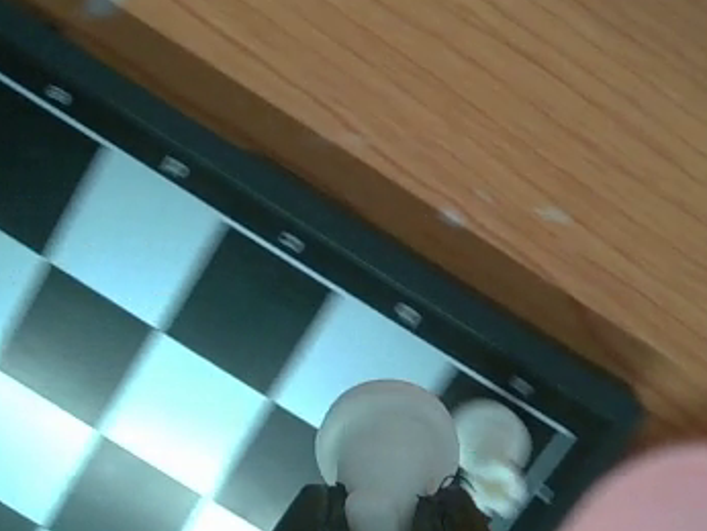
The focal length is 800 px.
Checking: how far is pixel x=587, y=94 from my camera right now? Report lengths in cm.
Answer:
About 18.8 centimetres
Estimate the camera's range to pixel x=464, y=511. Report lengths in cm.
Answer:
About 8.0 centimetres
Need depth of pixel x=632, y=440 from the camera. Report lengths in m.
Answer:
About 0.204 metres
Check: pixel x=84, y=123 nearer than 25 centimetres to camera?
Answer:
Yes
